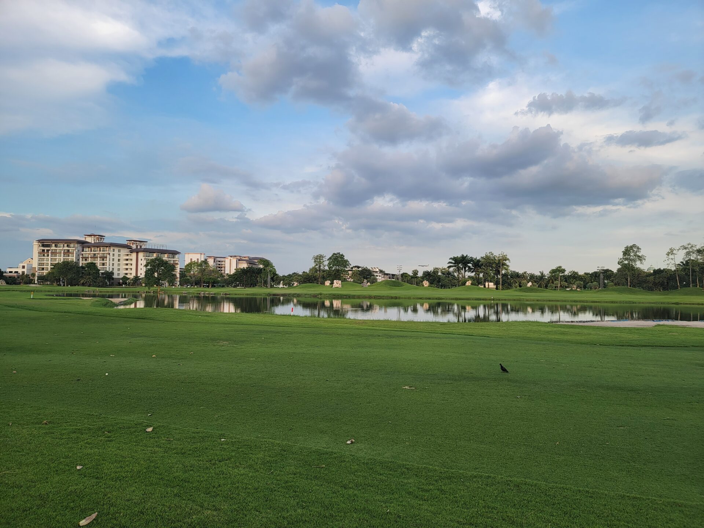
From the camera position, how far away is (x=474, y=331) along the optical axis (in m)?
20.6

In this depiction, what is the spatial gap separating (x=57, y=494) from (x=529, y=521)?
4035mm

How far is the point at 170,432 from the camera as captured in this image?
203 inches

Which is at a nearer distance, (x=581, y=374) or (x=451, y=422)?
(x=451, y=422)

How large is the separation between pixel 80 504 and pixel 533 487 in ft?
13.3

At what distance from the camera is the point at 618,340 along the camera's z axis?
16953 mm

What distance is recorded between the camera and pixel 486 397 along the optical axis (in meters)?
7.04

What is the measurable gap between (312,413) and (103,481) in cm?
277

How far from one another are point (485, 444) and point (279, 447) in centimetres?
240

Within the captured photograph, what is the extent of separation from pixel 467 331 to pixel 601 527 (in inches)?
692

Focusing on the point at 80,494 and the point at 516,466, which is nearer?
the point at 80,494

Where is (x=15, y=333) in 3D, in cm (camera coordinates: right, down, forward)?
(-1116, 232, 1390)

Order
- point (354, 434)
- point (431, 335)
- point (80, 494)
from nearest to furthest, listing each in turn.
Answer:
1. point (80, 494)
2. point (354, 434)
3. point (431, 335)

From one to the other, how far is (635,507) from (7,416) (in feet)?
24.1

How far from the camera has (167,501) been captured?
363 centimetres

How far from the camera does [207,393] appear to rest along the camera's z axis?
274 inches

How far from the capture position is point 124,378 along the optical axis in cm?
791

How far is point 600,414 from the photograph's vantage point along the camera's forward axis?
6.21 m

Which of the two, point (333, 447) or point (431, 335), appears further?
point (431, 335)

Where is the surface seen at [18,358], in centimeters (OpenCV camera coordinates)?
(-766, 217, 960)

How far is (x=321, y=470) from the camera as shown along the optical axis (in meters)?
4.23

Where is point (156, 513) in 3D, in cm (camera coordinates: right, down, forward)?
(-162, 207, 347)

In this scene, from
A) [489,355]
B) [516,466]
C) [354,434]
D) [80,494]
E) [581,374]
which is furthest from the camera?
[489,355]
